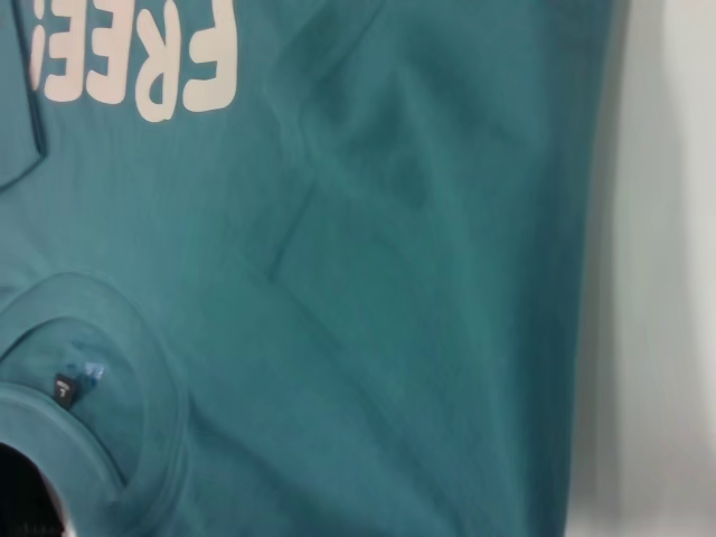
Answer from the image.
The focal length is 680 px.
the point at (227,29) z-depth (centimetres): 27.1
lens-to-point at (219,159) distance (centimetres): 27.9
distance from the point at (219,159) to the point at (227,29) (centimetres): 5.1
